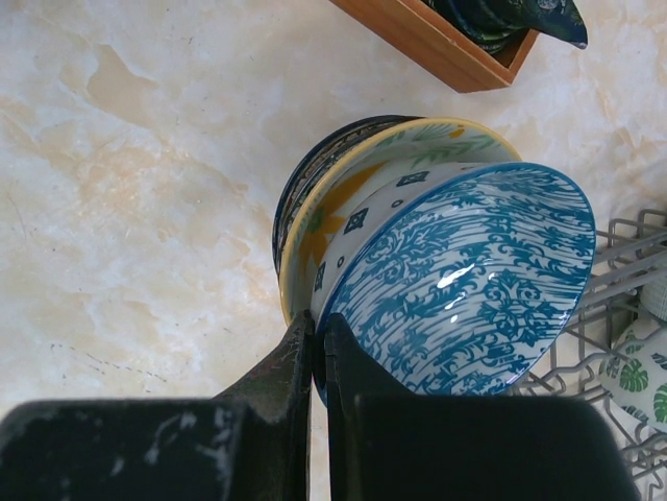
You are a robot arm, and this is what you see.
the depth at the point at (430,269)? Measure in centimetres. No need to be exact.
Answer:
18 centimetres
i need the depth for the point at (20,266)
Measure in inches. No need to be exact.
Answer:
9 inches
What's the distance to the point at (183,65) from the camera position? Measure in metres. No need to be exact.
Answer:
0.21 metres
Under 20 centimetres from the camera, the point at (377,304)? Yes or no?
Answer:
Yes
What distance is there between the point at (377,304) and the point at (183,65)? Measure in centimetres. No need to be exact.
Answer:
16 centimetres
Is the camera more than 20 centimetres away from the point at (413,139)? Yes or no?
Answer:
No
